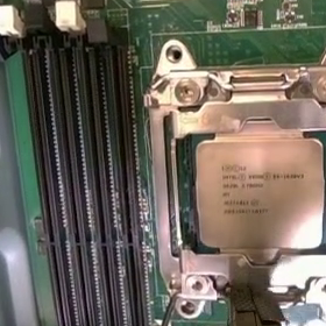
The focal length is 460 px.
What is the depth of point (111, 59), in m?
0.155
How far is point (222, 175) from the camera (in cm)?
15.5
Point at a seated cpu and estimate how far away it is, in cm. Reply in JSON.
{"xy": [260, 191], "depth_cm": 15.5}
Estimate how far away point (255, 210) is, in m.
0.157
